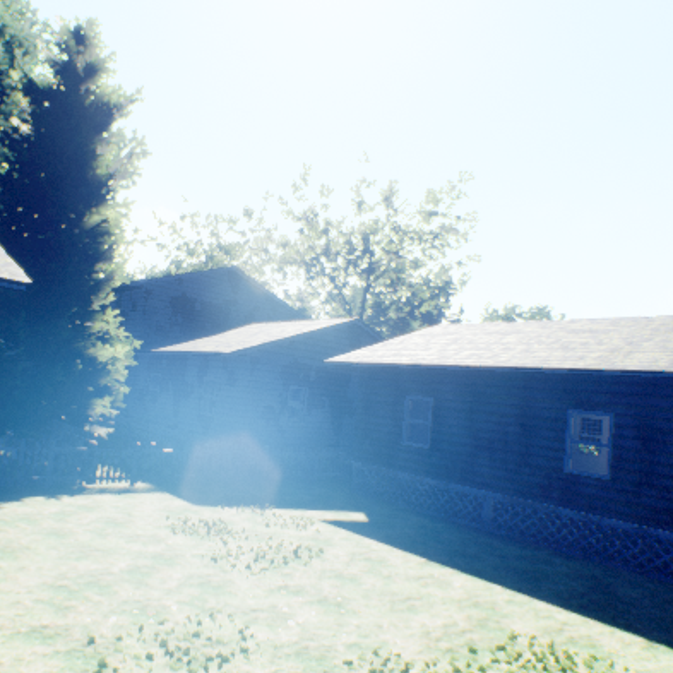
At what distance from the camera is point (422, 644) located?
7.67m

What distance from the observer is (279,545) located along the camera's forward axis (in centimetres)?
1145

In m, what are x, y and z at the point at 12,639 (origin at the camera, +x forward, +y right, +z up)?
(5.87, -3.83, -3.60)

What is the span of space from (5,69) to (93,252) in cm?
803

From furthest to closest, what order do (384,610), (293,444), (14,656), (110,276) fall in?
1. (293,444)
2. (110,276)
3. (384,610)
4. (14,656)

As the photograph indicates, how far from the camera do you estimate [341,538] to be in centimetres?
1283

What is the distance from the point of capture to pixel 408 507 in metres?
17.8

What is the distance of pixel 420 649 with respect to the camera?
7.49m

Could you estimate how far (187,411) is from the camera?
23.1m

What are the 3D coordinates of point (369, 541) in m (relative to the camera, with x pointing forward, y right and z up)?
(12.87, 0.68, -4.81)

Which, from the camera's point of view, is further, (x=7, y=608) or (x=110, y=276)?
(x=110, y=276)

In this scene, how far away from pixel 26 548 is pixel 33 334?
921 centimetres

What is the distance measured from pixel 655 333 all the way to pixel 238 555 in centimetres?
1270

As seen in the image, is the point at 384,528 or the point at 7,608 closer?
the point at 7,608

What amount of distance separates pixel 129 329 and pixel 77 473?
15349 mm

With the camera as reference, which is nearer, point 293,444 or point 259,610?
point 259,610

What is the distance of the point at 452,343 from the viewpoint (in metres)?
19.2

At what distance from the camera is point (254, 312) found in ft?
108

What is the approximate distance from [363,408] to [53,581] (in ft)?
42.6

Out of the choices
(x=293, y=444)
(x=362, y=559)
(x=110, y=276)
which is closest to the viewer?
(x=362, y=559)

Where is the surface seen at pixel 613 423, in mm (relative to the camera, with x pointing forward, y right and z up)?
(14165, 6449, -2119)

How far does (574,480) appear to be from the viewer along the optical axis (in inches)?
573

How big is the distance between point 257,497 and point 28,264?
1023cm
